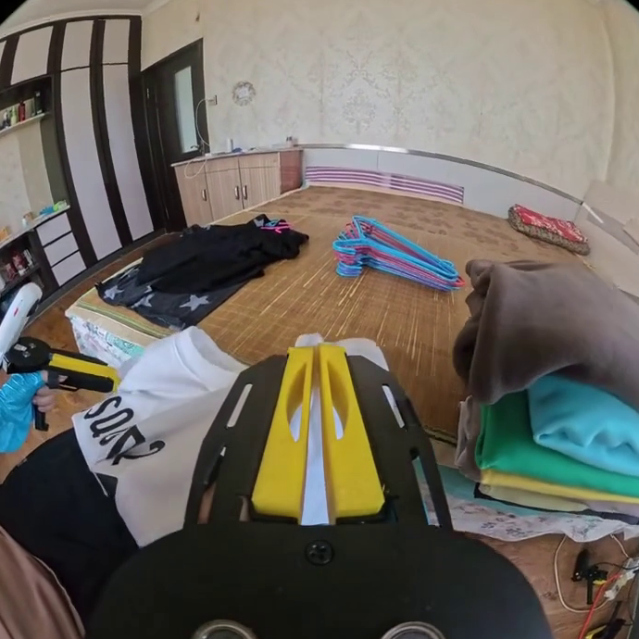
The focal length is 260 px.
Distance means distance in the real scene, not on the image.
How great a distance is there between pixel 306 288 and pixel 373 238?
0.400 meters

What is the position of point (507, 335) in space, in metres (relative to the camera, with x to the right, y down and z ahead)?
(0.125, 0.007, 0.147)

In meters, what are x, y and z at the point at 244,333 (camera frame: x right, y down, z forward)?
(-0.167, 0.029, 0.565)

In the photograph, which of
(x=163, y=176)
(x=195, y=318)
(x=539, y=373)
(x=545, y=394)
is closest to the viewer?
(x=539, y=373)

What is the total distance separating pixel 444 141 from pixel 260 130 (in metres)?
1.762

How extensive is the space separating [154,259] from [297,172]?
6.127 feet

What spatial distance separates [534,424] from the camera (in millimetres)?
164

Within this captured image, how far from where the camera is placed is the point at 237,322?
23.52 inches

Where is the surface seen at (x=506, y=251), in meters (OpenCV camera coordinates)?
(0.989, -0.391, 1.171)

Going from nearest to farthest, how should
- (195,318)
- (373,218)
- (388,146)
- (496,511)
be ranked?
1. (496,511)
2. (195,318)
3. (373,218)
4. (388,146)

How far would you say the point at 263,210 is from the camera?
1597mm

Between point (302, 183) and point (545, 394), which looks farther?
point (302, 183)

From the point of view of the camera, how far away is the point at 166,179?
10.149 ft

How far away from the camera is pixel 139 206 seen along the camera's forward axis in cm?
303.1

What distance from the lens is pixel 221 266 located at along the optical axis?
2.719 feet

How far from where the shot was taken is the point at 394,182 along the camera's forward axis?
7.005ft

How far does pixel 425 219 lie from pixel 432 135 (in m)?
1.039

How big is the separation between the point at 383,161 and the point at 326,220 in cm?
126.6

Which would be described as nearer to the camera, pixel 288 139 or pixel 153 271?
pixel 153 271

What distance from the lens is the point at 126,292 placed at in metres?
0.756

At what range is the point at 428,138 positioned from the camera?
1836 millimetres

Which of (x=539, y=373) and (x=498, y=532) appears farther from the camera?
(x=498, y=532)

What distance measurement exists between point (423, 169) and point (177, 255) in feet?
6.849
